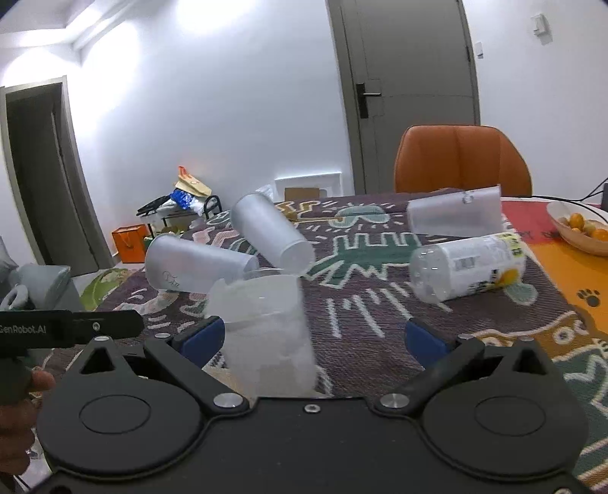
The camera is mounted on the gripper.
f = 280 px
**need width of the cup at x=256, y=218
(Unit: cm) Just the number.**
6

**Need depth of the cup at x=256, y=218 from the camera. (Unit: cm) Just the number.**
42

